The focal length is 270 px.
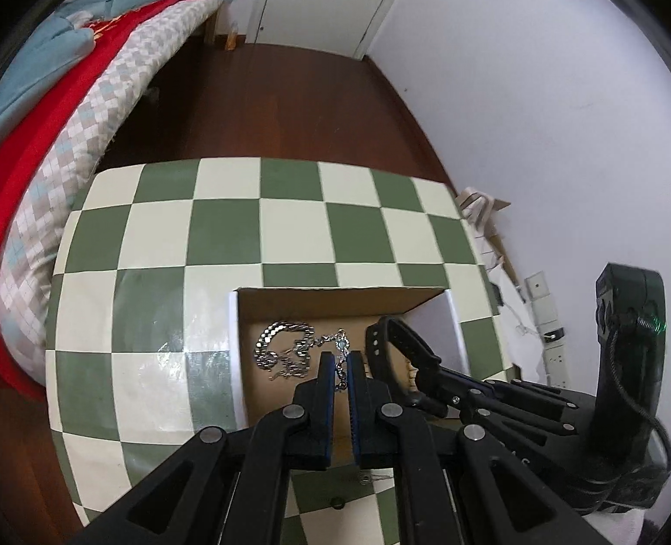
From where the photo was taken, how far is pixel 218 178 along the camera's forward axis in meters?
0.264

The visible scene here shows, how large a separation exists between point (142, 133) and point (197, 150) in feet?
0.985

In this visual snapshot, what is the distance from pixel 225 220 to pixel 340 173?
159 mm

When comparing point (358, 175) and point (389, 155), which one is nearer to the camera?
point (358, 175)

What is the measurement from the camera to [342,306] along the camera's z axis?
0.216 meters

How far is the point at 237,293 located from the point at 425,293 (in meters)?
0.151

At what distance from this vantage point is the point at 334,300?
20.1cm

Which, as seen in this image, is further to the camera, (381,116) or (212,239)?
(381,116)

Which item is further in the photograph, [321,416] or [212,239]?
[212,239]

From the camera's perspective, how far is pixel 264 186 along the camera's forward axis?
0.279 metres

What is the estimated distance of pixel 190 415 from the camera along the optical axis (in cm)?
16.7

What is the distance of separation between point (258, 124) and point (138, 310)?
99.1cm

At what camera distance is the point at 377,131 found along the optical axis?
1.179m

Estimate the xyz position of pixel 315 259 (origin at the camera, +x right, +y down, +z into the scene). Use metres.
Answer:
(-0.019, -0.013, 0.263)

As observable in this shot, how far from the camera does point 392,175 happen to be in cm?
36.2

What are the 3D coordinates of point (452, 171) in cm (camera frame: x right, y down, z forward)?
(52.0, -46.1, 105.8)

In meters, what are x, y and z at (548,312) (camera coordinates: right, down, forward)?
(0.693, 0.116, 0.653)

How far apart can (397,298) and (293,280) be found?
0.316 feet

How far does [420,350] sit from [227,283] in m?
0.169

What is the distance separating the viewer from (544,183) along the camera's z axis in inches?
25.09

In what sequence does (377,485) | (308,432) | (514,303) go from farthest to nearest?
(514,303) → (377,485) → (308,432)

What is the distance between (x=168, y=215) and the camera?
22.7 cm

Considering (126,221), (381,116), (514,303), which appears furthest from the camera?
(381,116)
